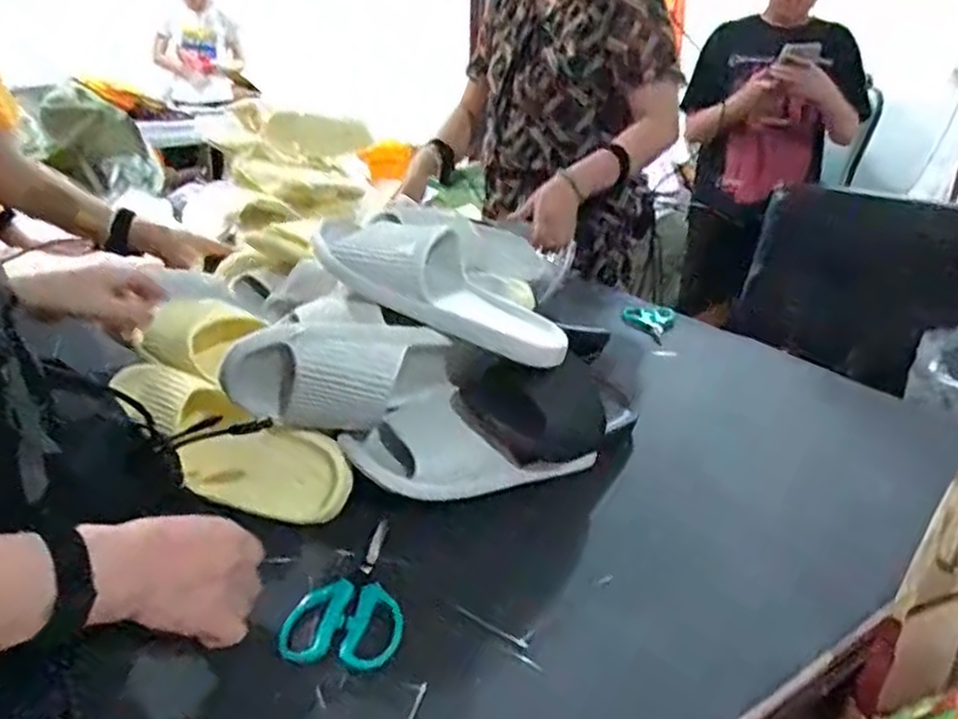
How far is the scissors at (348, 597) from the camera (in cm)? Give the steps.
Edge pixels: (276, 642), (388, 531)
True span across the view: about 12.7 cm
Apparent span = sqrt((388 - 276)^2 + (642 - 531)^2) = 158 px
Focal length: about 740 px
Depth = focal length * true span / apparent span = 740 * 12.7 / 158 = 59.5 cm
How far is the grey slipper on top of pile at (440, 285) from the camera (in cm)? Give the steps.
Edge pixels: (319, 227), (567, 338)
True span across the view: about 26.5 cm
Apparent span = sqrt((567 - 319)^2 + (338 - 227)^2) = 272 px
Depth = focal length * true span / apparent span = 740 * 26.5 / 272 = 72.1 cm
